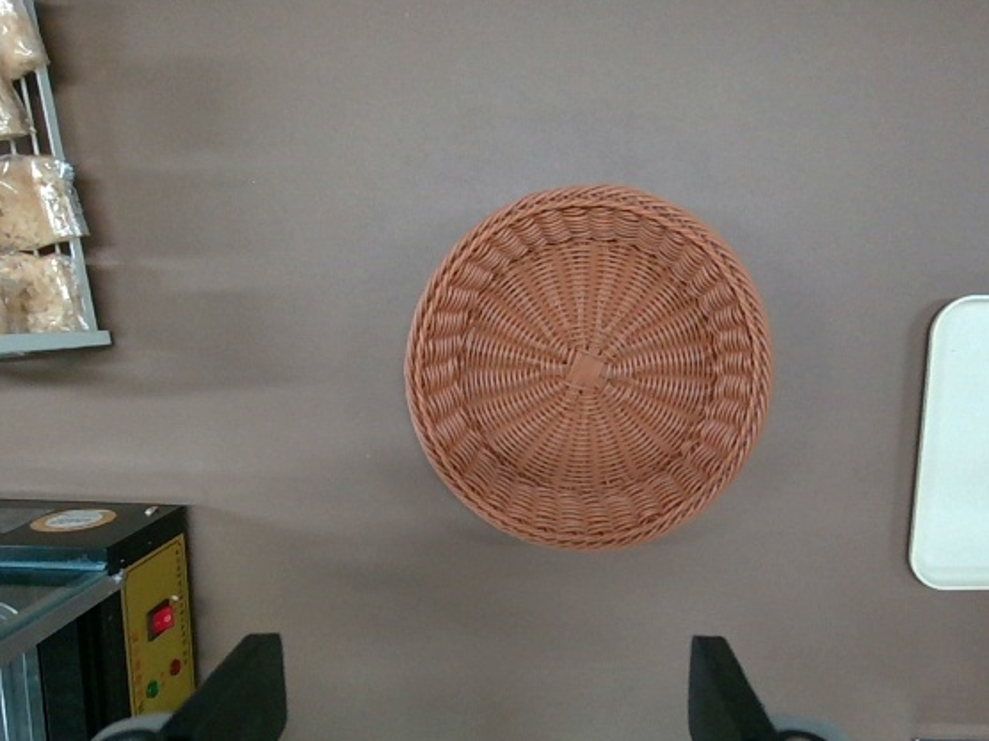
What about the basket at column 587, row 361, within 26 centimetres of the jaw tips? Reply YES or NO. NO
